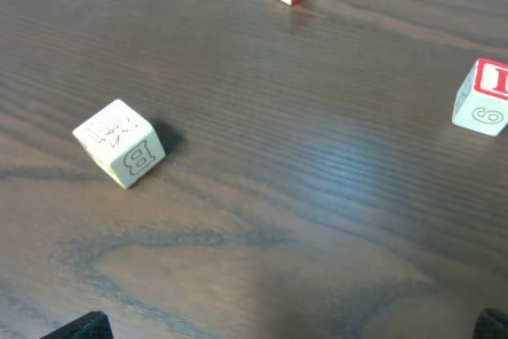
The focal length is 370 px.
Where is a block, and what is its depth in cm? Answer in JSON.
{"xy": [492, 91], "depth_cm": 21.1}
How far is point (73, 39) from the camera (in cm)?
26.2
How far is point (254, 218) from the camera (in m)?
0.204
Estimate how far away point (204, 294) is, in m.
0.184
